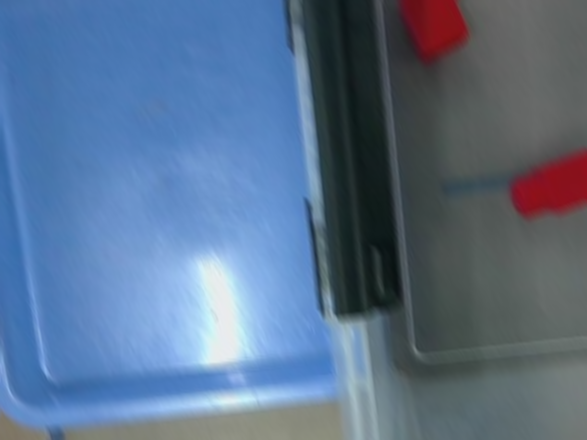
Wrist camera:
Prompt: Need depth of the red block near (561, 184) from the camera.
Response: 43.4 cm

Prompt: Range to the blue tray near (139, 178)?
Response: 49.6 cm

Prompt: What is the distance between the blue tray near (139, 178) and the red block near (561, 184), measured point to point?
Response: 28.3 cm

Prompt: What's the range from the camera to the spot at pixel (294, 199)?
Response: 48.6 cm

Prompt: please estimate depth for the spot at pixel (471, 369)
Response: 47.9 cm

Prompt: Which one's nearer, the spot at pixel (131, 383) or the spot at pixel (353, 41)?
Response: The spot at pixel (353, 41)

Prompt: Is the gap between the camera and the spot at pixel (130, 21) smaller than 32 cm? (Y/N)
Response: N

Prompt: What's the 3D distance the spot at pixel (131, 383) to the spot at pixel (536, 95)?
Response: 34.4 cm

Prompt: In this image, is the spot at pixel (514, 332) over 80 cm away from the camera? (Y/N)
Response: N

